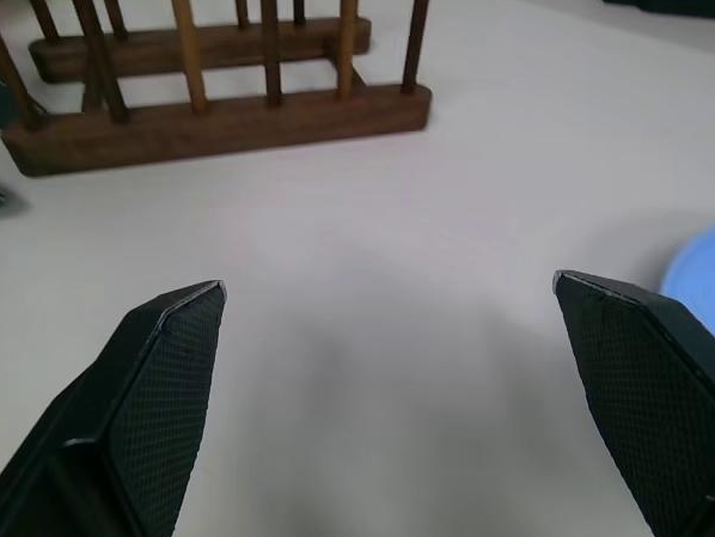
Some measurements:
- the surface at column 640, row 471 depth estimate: 7.4 centimeters.
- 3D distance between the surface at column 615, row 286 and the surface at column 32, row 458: 9.2 centimeters.
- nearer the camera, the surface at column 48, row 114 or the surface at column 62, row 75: The surface at column 48, row 114.
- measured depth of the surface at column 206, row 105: 22.8 centimeters.
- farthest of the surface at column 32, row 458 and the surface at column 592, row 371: The surface at column 592, row 371.
